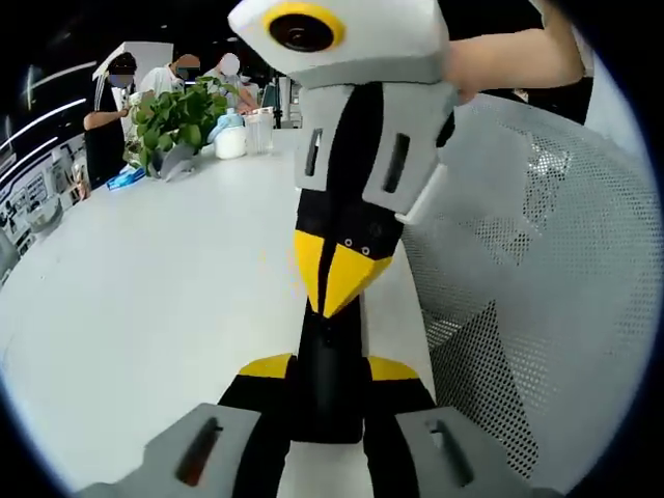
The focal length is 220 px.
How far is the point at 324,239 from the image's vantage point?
109 millimetres

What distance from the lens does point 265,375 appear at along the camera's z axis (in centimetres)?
8.5

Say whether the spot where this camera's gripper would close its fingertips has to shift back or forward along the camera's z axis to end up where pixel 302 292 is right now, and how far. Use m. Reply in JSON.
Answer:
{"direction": "forward", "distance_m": 0.048}

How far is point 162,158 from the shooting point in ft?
1.397

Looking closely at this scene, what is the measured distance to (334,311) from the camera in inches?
4.58

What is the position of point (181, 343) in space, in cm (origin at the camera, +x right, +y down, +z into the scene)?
(-10.6, 6.2, 12.1)

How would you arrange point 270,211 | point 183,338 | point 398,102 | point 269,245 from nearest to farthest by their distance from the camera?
point 398,102
point 183,338
point 269,245
point 270,211

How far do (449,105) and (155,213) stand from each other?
40.9 cm

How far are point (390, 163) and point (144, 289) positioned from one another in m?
0.227

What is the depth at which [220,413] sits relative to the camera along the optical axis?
0.168 ft

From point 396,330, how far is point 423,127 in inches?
5.09

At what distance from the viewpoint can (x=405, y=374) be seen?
0.083 meters

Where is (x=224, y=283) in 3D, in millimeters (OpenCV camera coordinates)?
(-91, 23, 172)

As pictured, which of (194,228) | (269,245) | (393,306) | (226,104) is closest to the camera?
(393,306)

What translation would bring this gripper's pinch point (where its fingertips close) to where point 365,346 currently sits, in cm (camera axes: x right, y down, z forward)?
(2.6, 0.9, 1.2)

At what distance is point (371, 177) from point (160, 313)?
0.185 meters

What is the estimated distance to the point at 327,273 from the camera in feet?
0.383

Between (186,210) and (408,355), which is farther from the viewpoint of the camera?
(186,210)

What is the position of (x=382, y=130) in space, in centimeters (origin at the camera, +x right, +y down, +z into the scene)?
(2.5, -6.1, 9.0)

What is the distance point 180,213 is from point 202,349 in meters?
0.250

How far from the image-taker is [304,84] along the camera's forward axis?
0.088 metres

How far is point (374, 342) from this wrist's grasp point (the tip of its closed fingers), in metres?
0.035

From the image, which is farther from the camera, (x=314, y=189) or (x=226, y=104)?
(x=226, y=104)

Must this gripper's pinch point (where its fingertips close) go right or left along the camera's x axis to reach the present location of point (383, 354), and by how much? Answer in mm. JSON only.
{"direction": "right", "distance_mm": 37}

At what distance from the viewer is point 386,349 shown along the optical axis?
0.439ft

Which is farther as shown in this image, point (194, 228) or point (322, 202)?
point (194, 228)

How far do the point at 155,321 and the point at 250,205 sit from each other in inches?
8.20
